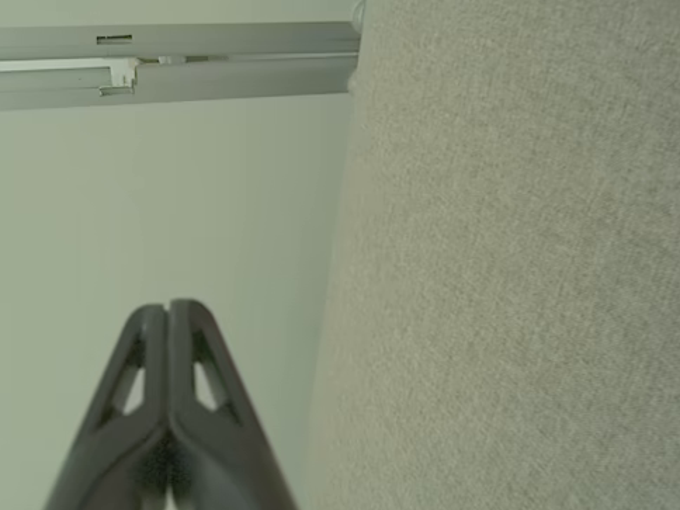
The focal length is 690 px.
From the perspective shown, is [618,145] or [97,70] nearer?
[618,145]

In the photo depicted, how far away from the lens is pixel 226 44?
637 mm

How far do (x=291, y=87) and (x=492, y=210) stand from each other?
40.5cm

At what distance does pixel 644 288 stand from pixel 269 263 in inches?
21.12

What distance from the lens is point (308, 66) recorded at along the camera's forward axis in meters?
0.674

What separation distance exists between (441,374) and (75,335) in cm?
48.7

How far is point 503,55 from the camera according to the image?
301 millimetres

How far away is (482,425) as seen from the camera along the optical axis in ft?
1.055

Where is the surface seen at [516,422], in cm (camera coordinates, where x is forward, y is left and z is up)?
(30.0, -6.6, -6.6)

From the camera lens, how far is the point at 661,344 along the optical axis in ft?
0.783

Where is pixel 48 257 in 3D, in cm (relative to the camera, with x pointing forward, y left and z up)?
(66.3, 29.4, -0.3)

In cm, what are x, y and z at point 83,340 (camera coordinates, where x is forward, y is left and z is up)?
(71.7, 27.6, -9.5)

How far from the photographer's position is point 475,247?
325 mm

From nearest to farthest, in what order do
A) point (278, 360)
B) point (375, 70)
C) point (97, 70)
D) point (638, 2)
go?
point (638, 2) → point (375, 70) → point (97, 70) → point (278, 360)

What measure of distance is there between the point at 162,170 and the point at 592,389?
49.6 centimetres

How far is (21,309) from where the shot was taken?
2.221 feet

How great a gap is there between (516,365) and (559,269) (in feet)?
0.149

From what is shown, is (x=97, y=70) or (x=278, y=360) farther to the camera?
(x=278, y=360)

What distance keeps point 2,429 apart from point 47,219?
26.9cm

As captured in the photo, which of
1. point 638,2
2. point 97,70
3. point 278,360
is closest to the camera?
point 638,2

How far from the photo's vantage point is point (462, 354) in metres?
0.335

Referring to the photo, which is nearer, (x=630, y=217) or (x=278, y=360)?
(x=630, y=217)

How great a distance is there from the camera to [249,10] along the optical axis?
636 millimetres
